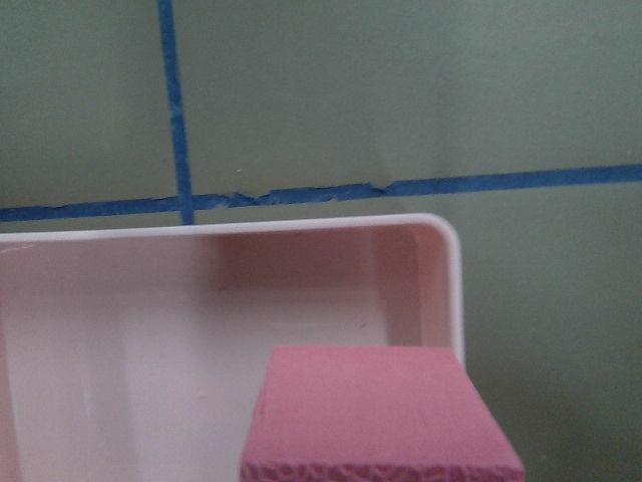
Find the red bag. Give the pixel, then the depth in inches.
Can't see any red bag
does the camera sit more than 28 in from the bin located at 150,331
No
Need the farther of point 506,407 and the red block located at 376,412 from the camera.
point 506,407
